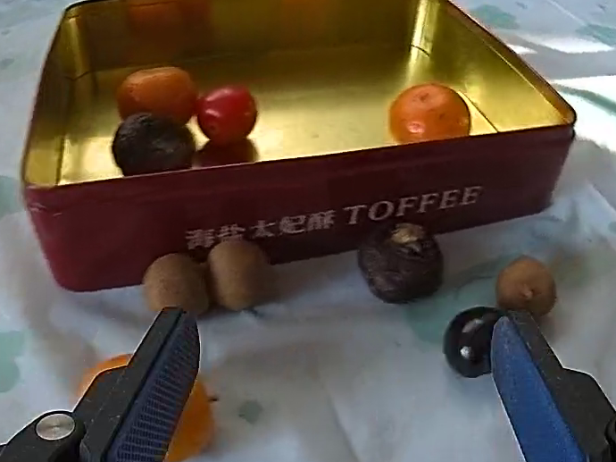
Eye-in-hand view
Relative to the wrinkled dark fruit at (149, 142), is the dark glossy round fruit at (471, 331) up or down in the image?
down
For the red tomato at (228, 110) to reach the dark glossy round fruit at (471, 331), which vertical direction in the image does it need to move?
down
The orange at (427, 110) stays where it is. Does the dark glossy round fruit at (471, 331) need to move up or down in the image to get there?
up
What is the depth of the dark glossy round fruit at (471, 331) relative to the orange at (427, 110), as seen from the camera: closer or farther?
closer
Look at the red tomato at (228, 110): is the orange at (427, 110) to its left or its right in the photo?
right
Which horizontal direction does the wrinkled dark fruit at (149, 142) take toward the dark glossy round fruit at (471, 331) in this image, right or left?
right
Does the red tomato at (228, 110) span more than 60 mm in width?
no
